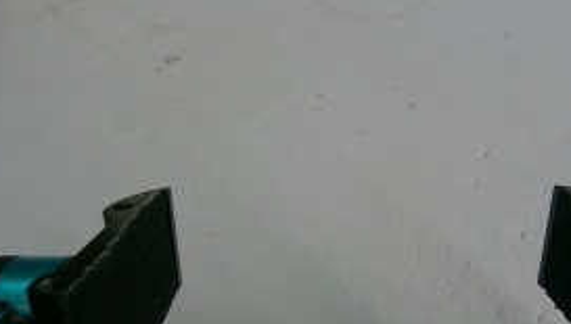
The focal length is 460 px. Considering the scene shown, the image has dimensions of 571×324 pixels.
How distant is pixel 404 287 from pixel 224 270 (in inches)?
2.47

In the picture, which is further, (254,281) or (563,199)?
(254,281)

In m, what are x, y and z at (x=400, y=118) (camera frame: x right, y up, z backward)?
(0.054, 0.020, -0.211)

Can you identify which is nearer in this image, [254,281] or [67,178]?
[254,281]

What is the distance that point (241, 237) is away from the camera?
0.17 metres

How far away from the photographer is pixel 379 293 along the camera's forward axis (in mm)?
151

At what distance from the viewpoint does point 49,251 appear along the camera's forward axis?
16.7 cm

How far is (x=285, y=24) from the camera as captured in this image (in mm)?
268

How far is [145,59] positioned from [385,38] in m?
0.13

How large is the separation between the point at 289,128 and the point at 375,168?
44mm

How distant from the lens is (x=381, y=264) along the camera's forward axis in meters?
0.16

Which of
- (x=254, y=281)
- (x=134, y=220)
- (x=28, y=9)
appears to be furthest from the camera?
(x=28, y=9)

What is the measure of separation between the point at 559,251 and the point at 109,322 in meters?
0.09

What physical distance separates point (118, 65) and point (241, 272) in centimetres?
14.2

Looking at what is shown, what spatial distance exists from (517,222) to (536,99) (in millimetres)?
81

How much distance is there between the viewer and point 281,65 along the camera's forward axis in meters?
0.24

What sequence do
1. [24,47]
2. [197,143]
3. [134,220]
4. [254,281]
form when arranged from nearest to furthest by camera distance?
[134,220], [254,281], [197,143], [24,47]

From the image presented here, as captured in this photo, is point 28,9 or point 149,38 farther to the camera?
point 28,9

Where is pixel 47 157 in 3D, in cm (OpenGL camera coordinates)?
(-10.1, 0.1, -19.9)

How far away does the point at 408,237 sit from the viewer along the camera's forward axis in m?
0.17

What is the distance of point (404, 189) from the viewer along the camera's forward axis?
181 mm

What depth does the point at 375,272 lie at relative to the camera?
15.6 centimetres

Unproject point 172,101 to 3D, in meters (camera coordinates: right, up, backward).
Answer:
(-0.054, 0.029, -0.223)
